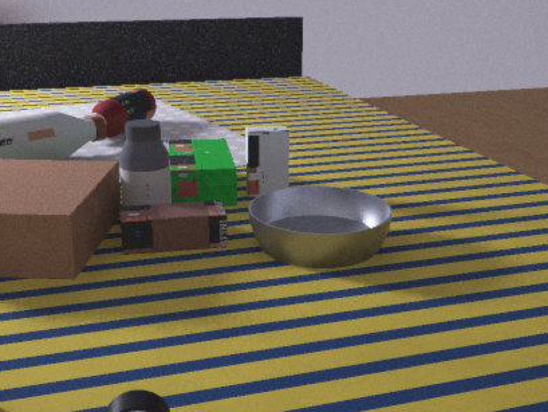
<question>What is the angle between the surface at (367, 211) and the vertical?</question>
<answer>About 15°</answer>
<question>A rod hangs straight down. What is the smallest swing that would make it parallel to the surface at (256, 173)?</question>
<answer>About 0°</answer>
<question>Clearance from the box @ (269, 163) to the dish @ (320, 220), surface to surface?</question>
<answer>About 6.9cm</answer>
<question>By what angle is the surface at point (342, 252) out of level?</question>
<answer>About 71°</answer>
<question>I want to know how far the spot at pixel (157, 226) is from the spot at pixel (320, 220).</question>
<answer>About 14.9cm</answer>
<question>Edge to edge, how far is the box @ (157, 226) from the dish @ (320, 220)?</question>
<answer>About 1.8cm</answer>
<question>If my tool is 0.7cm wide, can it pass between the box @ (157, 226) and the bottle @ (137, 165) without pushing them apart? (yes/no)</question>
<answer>Yes</answer>
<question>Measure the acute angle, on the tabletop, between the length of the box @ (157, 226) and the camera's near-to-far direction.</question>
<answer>About 78°</answer>
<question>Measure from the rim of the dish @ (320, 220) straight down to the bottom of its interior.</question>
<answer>About 2.5cm</answer>
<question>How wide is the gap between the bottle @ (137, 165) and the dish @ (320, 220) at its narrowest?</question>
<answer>About 7.8cm</answer>
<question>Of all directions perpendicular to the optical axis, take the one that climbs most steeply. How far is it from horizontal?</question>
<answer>About 71°</answer>
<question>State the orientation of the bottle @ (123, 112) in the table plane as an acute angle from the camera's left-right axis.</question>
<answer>About 74°</answer>
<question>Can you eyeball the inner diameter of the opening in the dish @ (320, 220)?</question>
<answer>About 11.5cm</answer>
